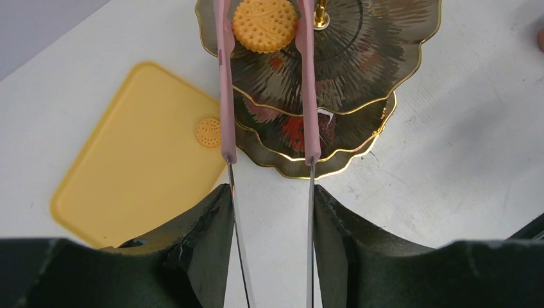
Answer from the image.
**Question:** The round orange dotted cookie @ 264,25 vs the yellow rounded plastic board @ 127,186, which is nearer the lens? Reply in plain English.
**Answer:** The round orange dotted cookie.

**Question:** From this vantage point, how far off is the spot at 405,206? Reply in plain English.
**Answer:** Maybe 439 millimetres.

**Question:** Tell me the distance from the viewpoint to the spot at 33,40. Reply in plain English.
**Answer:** Approximately 455 millimetres.

